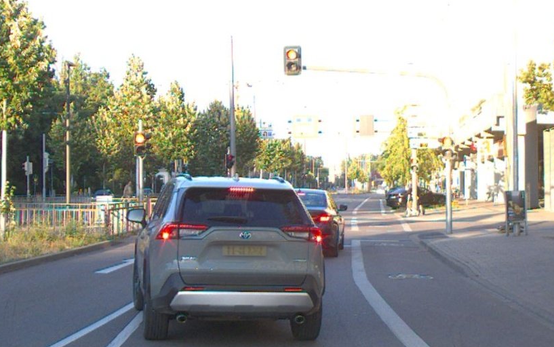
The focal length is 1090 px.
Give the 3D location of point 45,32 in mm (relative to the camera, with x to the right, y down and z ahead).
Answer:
(-5498, -3171, 26111)

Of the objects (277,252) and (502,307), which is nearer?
(277,252)

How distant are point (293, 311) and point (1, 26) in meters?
17.9

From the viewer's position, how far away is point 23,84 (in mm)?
26003

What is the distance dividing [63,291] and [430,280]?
6.54 metres

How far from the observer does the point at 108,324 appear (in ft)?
41.7

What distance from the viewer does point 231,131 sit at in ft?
236

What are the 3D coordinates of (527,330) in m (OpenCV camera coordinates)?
(2.97, 1.76, 12.87)

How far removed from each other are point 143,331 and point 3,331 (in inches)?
59.3

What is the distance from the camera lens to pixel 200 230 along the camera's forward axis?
10.5 m

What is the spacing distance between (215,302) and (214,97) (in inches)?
2470

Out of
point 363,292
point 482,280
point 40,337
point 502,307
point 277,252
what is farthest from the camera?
point 482,280

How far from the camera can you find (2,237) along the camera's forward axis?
2509 centimetres

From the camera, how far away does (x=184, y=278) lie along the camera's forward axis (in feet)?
34.2

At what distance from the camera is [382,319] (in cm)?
1363

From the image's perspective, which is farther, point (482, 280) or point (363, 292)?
point (482, 280)

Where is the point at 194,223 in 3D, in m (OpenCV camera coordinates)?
(-0.80, 0.46, 10.61)

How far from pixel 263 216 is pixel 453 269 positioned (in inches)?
461

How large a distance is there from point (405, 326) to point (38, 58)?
15.6 metres

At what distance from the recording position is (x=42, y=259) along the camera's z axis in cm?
2131

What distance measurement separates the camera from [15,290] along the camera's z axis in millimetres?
16432

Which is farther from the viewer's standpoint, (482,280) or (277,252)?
(482,280)

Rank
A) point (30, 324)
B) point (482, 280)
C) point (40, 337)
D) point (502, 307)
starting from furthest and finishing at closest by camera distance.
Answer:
point (482, 280)
point (502, 307)
point (30, 324)
point (40, 337)
